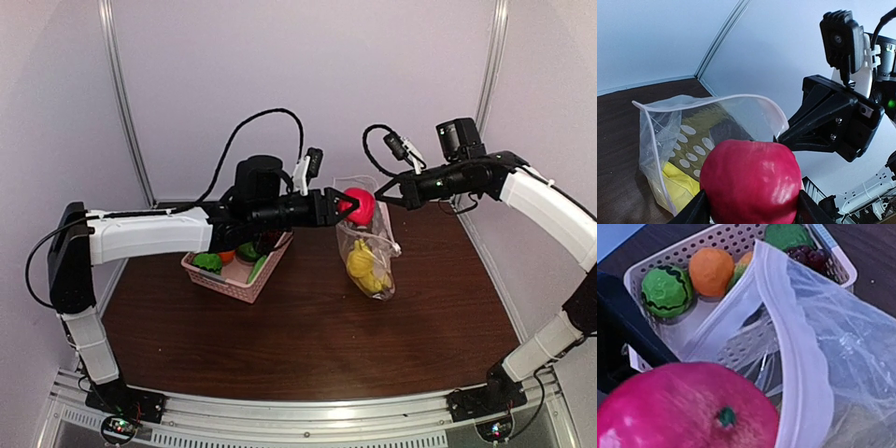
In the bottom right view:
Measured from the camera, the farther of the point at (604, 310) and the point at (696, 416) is the point at (604, 310).
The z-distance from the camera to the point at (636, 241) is 720 millimetres.
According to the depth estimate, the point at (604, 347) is 167 millimetres from the camera.
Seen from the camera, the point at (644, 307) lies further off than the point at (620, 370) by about 335 millimetres.
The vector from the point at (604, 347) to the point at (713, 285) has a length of 348 millimetres.
